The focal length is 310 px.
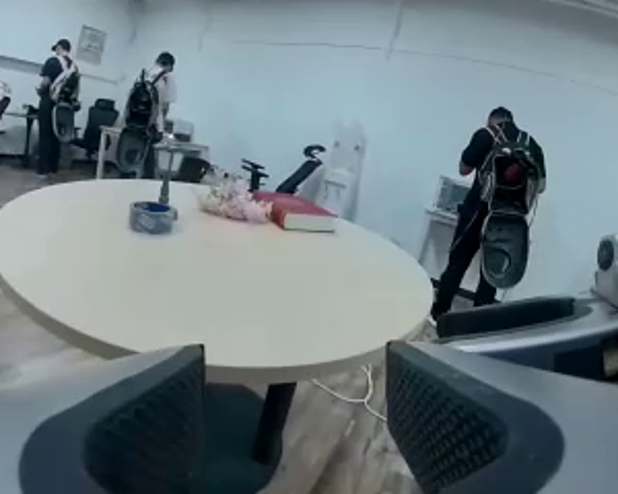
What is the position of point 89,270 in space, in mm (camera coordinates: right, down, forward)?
(-316, 42, 399)

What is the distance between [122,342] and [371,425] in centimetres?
121.8

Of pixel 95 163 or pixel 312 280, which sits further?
pixel 95 163

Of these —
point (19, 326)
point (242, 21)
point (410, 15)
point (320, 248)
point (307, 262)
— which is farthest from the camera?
point (242, 21)

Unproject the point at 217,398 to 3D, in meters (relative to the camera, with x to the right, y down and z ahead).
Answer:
(-0.346, 0.592, 1.145)

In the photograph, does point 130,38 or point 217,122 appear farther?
point 130,38

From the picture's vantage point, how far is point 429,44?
102.89 inches

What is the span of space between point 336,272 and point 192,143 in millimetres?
3977

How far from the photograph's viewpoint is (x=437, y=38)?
2571mm

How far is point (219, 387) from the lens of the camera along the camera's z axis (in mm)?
1195

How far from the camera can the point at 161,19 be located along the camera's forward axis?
399.4cm

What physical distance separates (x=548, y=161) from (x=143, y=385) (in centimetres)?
329.9

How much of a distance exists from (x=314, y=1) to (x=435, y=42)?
1556 millimetres

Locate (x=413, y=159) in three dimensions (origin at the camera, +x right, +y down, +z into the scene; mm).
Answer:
(1018, -834, 2871)

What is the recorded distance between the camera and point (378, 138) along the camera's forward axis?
2.977m

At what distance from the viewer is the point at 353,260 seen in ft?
2.416

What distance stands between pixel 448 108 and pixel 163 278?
3030mm

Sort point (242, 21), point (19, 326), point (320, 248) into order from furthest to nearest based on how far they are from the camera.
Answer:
1. point (242, 21)
2. point (19, 326)
3. point (320, 248)

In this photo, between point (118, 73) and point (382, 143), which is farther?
point (118, 73)

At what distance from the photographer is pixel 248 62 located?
346.7cm

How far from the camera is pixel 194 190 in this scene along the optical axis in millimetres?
1048

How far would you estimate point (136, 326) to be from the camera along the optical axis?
326 millimetres

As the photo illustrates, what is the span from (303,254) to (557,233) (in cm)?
286.6
